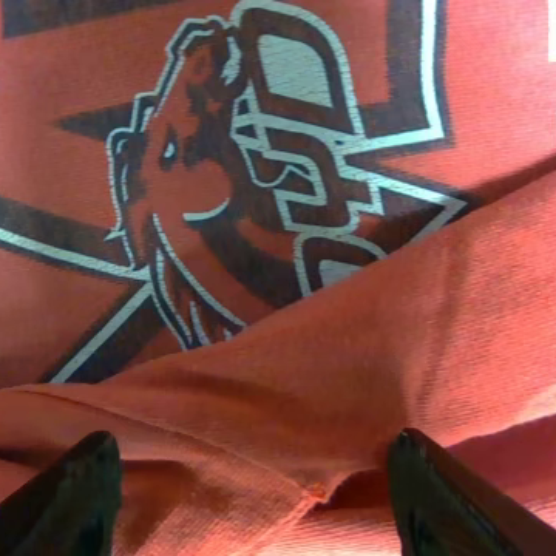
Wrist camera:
<question>Measure the sideways offset of the red cloth near (x=530, y=278) from the jaws. In centimeters, please.</question>
<answer>5.3 to the right</answer>
<question>Along the line the hand is pointing, how far ahead of the fingertips does the red cloth near (x=530, y=278) lie in centimeters?</question>
<answer>1.5</answer>
